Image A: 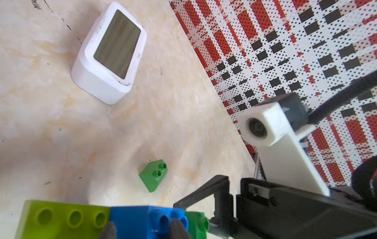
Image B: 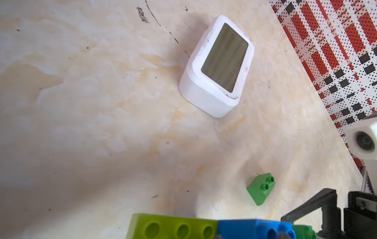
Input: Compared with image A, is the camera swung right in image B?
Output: no
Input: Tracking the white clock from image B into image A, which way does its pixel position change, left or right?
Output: left
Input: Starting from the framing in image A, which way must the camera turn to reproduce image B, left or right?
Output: left
